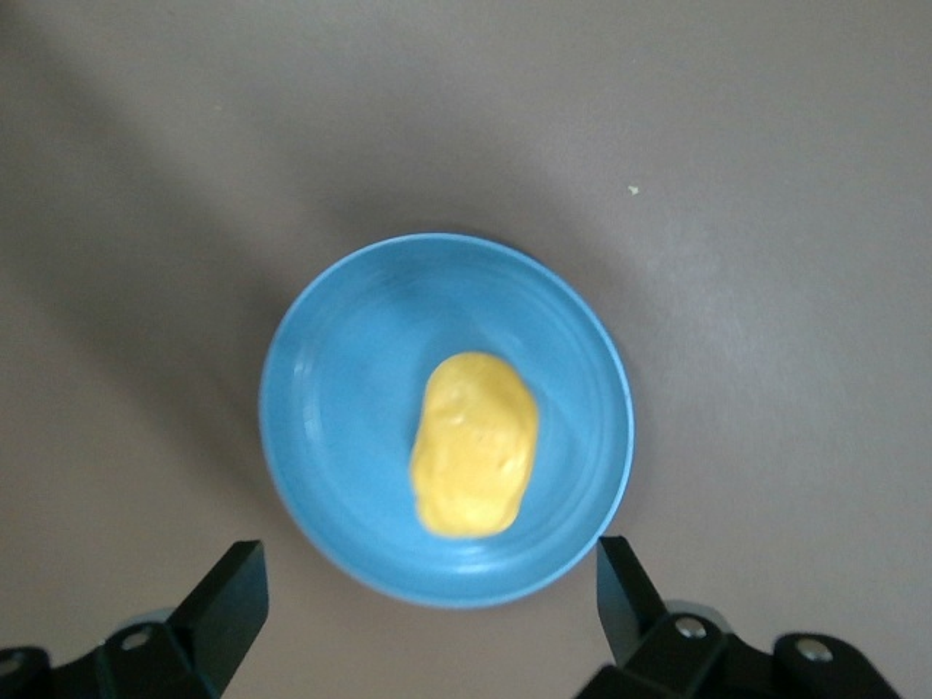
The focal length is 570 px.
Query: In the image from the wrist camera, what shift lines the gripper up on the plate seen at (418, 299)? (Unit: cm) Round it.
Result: 1 cm to the left and 7 cm up.
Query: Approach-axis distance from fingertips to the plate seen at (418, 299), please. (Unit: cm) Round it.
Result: 14 cm.
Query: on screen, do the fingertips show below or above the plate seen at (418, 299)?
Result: Below.
